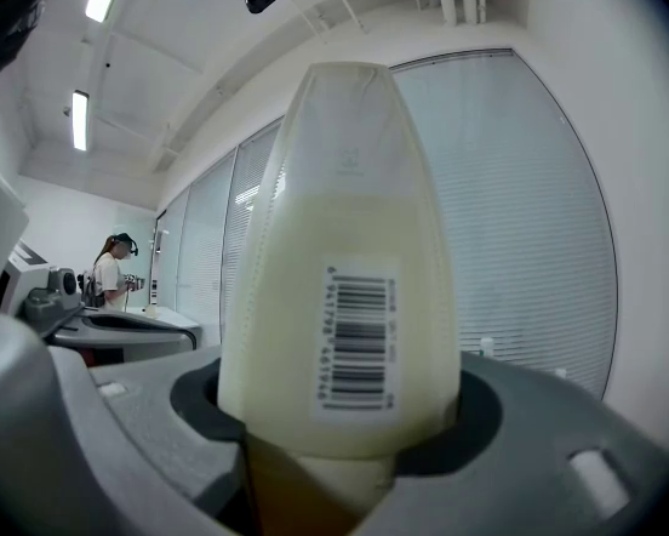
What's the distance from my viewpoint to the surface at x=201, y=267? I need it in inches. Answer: 56.2
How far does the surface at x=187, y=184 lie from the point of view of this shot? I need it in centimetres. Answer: 190.6
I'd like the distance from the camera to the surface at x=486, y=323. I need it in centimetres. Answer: 55.1
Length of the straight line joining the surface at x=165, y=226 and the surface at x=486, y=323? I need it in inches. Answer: 148.4
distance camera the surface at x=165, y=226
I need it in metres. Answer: 2.235
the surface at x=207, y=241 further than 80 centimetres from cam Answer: yes
